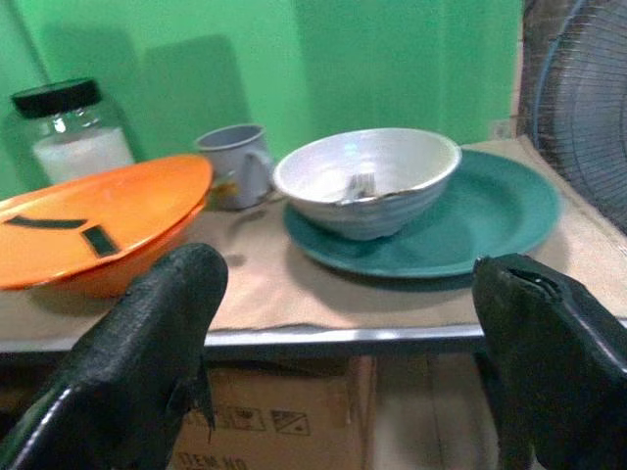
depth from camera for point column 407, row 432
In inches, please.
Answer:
approximately 34.6 inches
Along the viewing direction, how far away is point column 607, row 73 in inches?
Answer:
approximately 19.1 inches
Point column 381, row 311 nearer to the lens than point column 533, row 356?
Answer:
no
